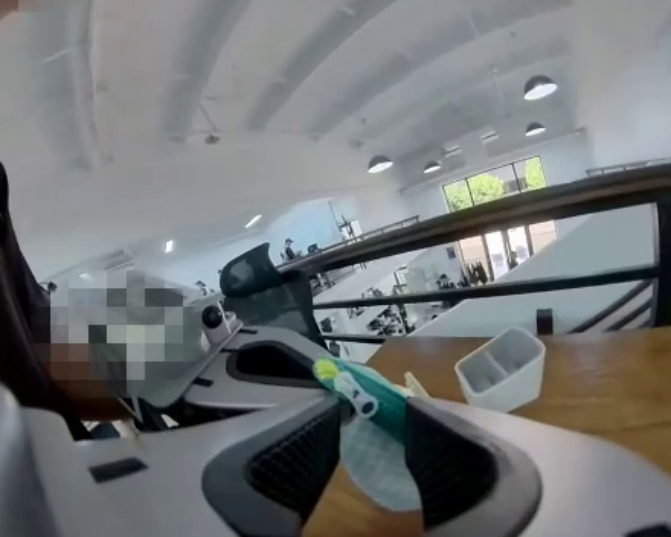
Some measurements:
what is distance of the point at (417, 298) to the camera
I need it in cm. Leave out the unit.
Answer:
72.9
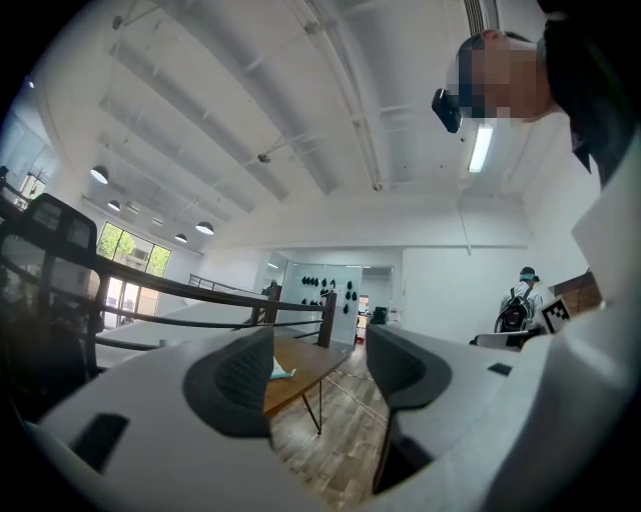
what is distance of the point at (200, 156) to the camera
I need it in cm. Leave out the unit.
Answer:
271.7
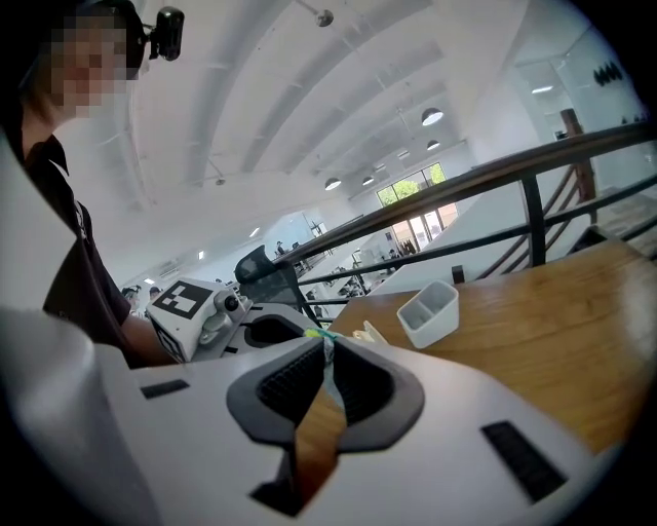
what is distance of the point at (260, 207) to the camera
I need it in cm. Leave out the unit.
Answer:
448.9
